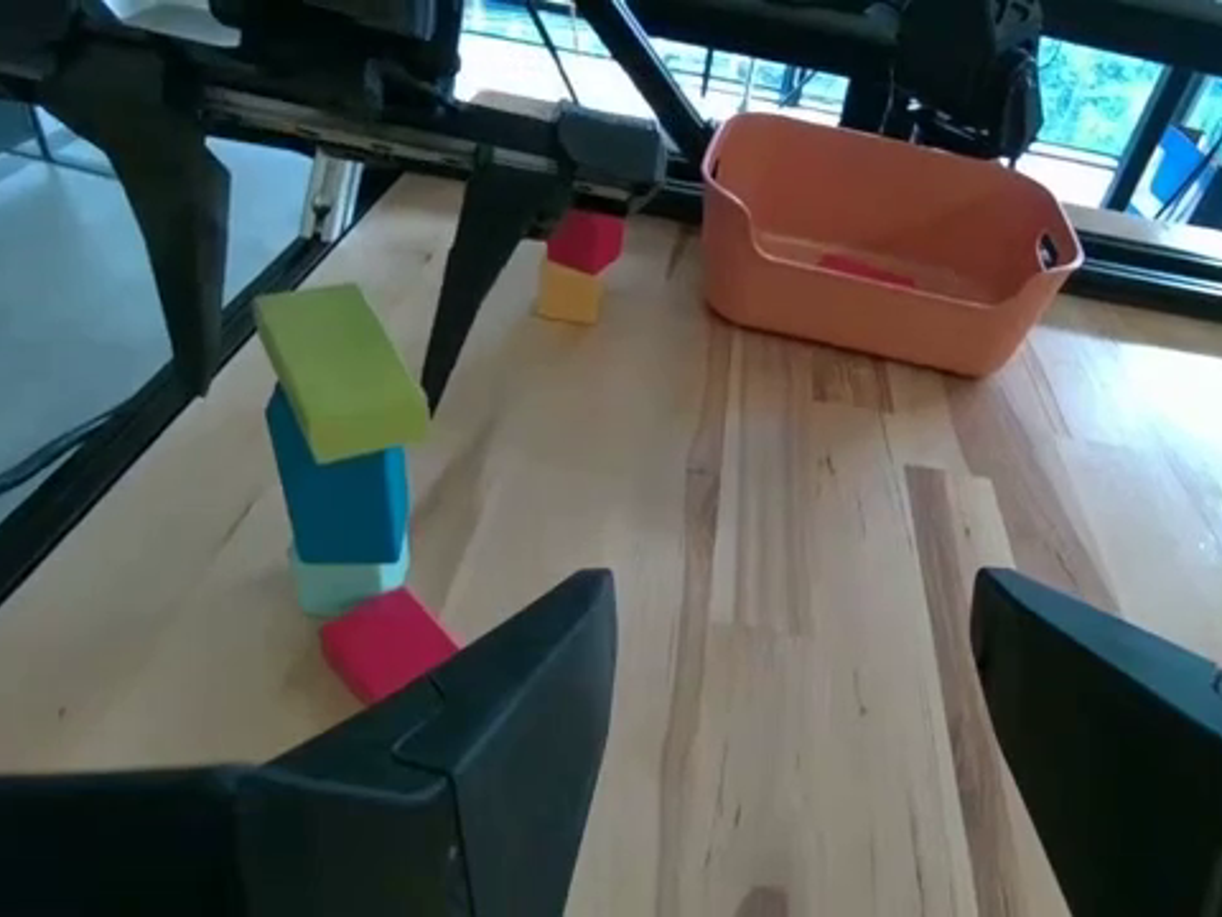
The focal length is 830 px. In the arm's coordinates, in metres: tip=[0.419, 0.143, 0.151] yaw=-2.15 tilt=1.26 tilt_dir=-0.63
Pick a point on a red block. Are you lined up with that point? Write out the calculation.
Red block: at (385, 645)
Going straight down, the gripper lands: below the image
Error right in the image ~ -0.098 m
Error up in the image ~ 0.094 m
Image right, in the arm's axes = (cos(yaw), sin(yaw)) = (cos(-2.15), sin(-2.15)) = (-0.547, -0.837)
Image up, in the arm's axes = (-sin(yaw), cos(yaw)) = (0.837, -0.547)
Move = error right * image right + error up * image up = -0.098 * (-0.547, -0.837) + 0.094 * (0.837, -0.547) = (0.132, 0.031) m
New position = tip + move = (0.419, 0.143) + (0.132, 0.031) = (0.551, 0.174) m
Length of the move = sqrt(0.132**2 + 0.031**2) = 0.136 m
Lined up (within 0.02 m)? 0.136 >= 0.02, so no
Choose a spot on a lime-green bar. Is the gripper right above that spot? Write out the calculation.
Lime-green bar: at (357, 398)
Going straight down, the gripper lands: below the image
Error right in the image ~ -0.098 m
Error up in the image ~ 0.100 m
Image right, in the arm's axes = (cos(yaw), sin(yaw)) = (cos(-2.15), sin(-2.15)) = (-0.547, -0.837)
Image up, in the arm's axes = (-sin(yaw), cos(yaw)) = (0.837, -0.547)
Move = error right * image right + error up * image up = -0.098 * (-0.547, -0.837) + 0.100 * (0.837, -0.547) = (0.137, 0.027) m
New position = tip + move = (0.419, 0.143) + (0.137, 0.027) = (0.556, 0.170) m
Length of the move = sqrt(0.137**2 + 0.027**2) = 0.140 m
Lined up (within 0.02 m)? 0.140 >= 0.02, so no
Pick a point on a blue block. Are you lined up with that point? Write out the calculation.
Blue block: at (344, 495)
Going straight down, the gripper lands: below the image
Error right in the image ~ -0.109 m
Error up in the image ~ 0.108 m
Image right, in the arm's axes = (cos(yaw), sin(yaw)) = (cos(-2.15), sin(-2.15)) = (-0.547, -0.837)
Image up, in the arm's axes = (-sin(yaw), cos(yaw)) = (0.837, -0.547)
Move = error right * image right + error up * image up = -0.109 * (-0.547, -0.837) + 0.108 * (0.837, -0.547) = (0.150, 0.032) m
New position = tip + move = (0.419, 0.143) + (0.150, 0.032) = (0.569, 0.175) m
Length of the move = sqrt(0.150**2 + 0.032**2) = 0.153 m
Lined up (within 0.02 m)? 0.153 >= 0.02, so no
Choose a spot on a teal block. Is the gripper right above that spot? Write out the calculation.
Teal block: at (334, 584)
Going straight down, the gripper lands: below the image
Error right in the image ~ -0.119 m
Error up in the image ~ 0.110 m
Image right, in the arm's axes = (cos(yaw), sin(yaw)) = (cos(-2.15), sin(-2.15)) = (-0.547, -0.837)
Image up, in the arm's axes = (-sin(yaw), cos(yaw)) = (0.837, -0.547)
Move = error right * image right + error up * image up = -0.119 * (-0.547, -0.837) + 0.110 * (0.837, -0.547) = (0.157, 0.039) m
New position = tip + move = (0.419, 0.143) + (0.157, 0.039) = (0.576, 0.182) m
Length of the move = sqrt(0.157**2 + 0.039**2) = 0.162 m
Lined up (within 0.02 m)? 0.162 >= 0.02, so no
